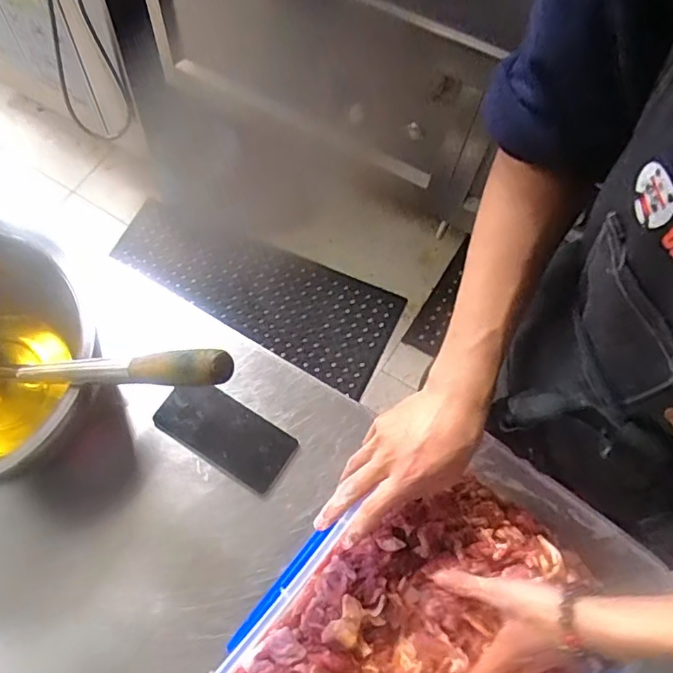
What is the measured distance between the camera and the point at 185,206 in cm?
151.3

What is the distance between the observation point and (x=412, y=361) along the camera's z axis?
4.977 ft

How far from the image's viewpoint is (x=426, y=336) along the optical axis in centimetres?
158.4

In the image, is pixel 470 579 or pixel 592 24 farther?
pixel 470 579

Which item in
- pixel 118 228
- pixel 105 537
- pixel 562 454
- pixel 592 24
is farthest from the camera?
pixel 118 228

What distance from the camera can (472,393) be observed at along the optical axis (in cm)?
45.3

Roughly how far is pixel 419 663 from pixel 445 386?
0.260 meters

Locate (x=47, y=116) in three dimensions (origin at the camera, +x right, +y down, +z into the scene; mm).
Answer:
(-1141, -858, 2098)

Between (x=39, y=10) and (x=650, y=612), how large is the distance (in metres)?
1.998

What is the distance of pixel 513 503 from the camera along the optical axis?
0.536 metres

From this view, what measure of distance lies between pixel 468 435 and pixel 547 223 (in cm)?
17.2

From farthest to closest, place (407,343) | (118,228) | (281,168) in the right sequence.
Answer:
(118,228), (407,343), (281,168)

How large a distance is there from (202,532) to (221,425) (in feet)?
0.403

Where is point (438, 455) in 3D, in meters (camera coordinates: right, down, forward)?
(0.082, 0.100, 0.446)

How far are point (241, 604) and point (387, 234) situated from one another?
1.380 meters

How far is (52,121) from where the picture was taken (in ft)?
7.082

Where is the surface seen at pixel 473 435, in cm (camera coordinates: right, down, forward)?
(11.1, 8.3, 45.2)

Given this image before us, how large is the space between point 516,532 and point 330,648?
204mm

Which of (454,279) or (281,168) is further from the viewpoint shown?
(454,279)

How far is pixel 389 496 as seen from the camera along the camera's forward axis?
436 millimetres

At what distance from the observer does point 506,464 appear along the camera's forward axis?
0.503 meters

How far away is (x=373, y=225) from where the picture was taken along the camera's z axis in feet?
5.647

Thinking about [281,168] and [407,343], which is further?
[407,343]
